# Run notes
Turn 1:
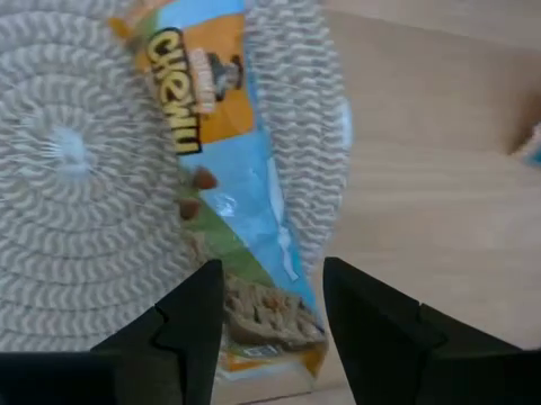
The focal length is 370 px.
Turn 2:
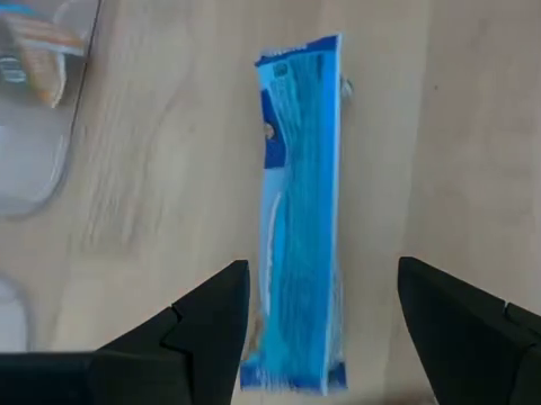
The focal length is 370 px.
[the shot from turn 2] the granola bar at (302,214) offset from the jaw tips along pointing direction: 2.8 cm.
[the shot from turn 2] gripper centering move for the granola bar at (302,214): 0.5 cm to the left, 0.7 cm up.
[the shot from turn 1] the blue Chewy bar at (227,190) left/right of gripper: Left.
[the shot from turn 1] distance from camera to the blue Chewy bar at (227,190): 10.9 cm.
